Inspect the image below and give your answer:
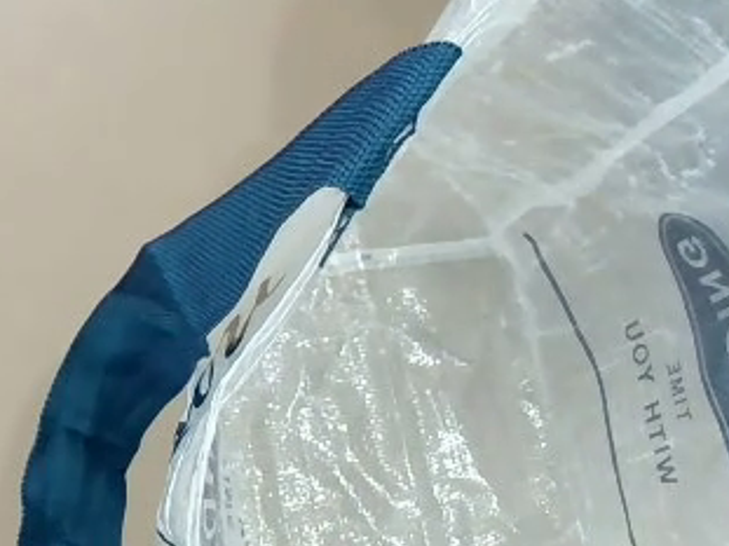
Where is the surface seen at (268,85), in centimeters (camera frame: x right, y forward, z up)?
(-4.9, 44.5, 10.1)

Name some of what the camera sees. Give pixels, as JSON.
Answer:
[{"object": "navy strap handle", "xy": [104, 486]}]

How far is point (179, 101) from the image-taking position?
0.423 m

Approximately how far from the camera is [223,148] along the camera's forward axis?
422 mm

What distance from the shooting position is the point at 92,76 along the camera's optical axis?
1.349 ft

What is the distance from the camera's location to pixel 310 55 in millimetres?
462

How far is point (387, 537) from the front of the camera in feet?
1.229

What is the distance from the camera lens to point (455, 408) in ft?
1.329

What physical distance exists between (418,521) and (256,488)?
0.254 ft

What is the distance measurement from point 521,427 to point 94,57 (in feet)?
0.933

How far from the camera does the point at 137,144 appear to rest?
0.407 metres

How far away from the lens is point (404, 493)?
0.384 metres

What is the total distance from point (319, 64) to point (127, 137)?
11.7 centimetres

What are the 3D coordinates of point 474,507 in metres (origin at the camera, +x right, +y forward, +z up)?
(0.054, 0.390, -0.109)

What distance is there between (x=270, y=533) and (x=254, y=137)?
198mm
